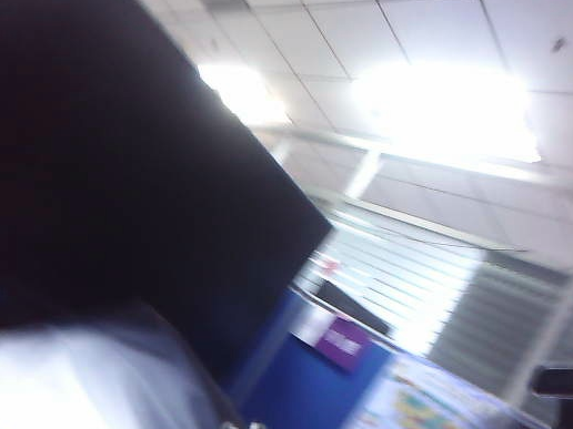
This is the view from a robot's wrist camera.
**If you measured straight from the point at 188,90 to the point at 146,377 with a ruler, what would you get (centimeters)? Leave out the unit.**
36.2

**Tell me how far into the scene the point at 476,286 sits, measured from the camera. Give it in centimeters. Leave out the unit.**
248.1

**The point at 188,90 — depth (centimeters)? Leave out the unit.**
66.4

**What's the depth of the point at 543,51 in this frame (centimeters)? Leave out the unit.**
233.1

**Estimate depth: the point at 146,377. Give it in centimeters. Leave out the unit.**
51.4

